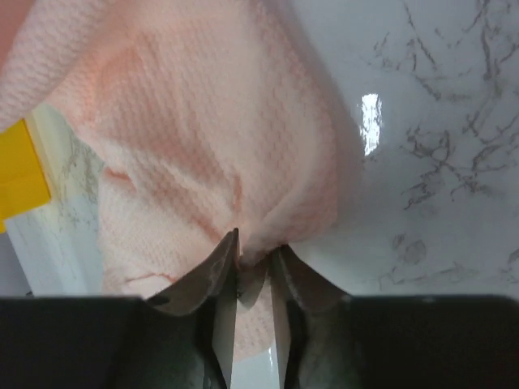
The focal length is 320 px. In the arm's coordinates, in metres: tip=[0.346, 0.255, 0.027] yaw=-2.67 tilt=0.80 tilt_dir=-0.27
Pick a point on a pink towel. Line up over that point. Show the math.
Pink towel: at (195, 100)
Going straight down, the gripper lands at: (261, 235)
Offset right in the image ≈ -0.040 m
Offset up in the image ≈ 0.061 m
Image right, in the arm's axes = (cos(yaw), sin(yaw)) = (cos(-2.67), sin(-2.67)) = (-0.891, -0.454)
Image up, in the arm's axes = (-sin(yaw), cos(yaw)) = (0.454, -0.891)
Move = offset right × image right + offset up × image up = -0.040 × (-0.891, -0.454) + 0.061 × (0.454, -0.891) = (0.063, -0.036) m
Target = tip + move = (0.346, 0.255) + (0.063, -0.036) = (0.409, 0.219) m
Distance to move = √(0.063² + (-0.036)²) = 0.073 m
Lined up before moving (within 0.02 m)? 0.073 ≥ 0.02, so no
